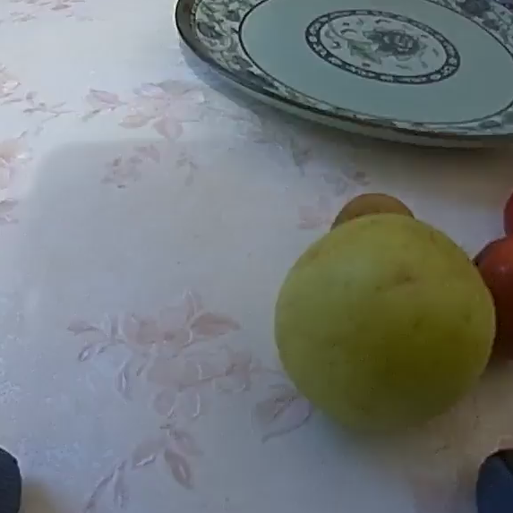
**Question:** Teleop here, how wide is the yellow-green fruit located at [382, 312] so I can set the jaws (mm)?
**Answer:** Roughly 40 mm.

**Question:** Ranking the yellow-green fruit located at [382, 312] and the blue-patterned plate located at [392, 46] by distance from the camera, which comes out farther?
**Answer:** The blue-patterned plate.

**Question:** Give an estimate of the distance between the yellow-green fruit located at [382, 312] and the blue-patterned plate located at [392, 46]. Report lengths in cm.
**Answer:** Roughly 17.4 cm.

